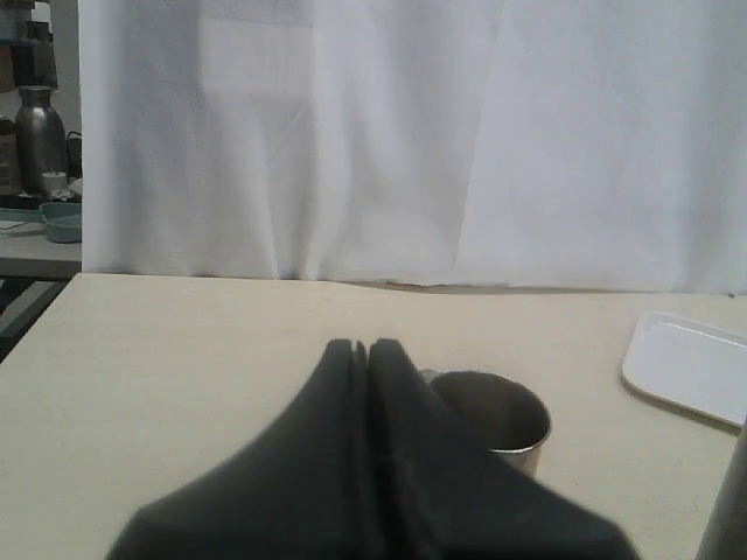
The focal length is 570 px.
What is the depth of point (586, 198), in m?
0.708
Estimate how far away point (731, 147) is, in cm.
70.9
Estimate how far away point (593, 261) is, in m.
0.741
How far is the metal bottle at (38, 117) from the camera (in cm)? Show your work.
True size ≈ 15.3 cm
Endpoints: (36, 86), (43, 171)
Apparent size = √((43 − 36)² + (171 − 86)²) = 85 px
Depth = focal length × true size / apparent size = 570 × 15.3 / 85 = 102.6 cm
